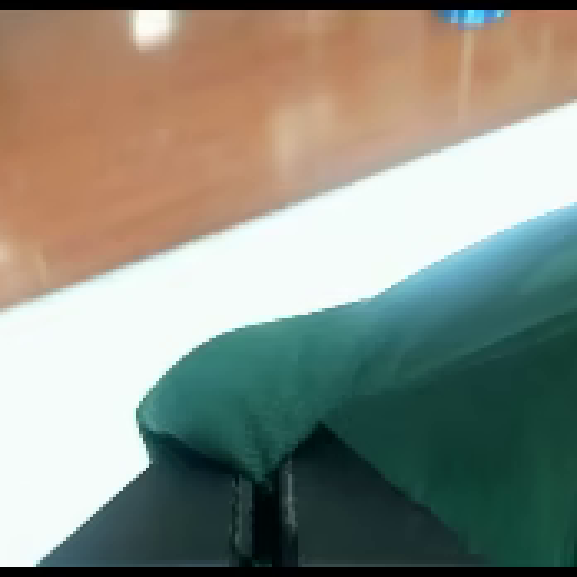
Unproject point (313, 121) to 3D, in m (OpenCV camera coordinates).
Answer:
(0.031, -0.209, 0.998)

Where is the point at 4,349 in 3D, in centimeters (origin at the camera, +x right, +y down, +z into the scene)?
(-31.5, 6.8, 87.9)

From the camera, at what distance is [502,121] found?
1.028 metres

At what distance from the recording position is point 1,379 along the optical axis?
2.801ft

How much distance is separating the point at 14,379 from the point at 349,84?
53.7 centimetres

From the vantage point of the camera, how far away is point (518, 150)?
0.991 m

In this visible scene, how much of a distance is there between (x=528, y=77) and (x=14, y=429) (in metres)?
0.781

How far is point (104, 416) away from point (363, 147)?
0.469m

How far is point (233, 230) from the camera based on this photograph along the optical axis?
95.8 cm

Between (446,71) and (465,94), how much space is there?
5.5 cm

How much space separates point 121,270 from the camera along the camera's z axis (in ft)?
3.071

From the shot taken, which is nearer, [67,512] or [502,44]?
[67,512]

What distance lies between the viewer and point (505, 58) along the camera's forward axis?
109.7cm

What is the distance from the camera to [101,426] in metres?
0.815

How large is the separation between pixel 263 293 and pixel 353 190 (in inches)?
7.22

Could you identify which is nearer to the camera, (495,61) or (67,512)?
(67,512)

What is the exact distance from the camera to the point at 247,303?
2.926 ft

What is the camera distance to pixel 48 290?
3.018 feet

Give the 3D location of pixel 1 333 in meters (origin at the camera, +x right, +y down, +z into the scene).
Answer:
(-0.324, 0.051, 0.894)

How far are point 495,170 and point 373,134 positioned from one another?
0.163 m
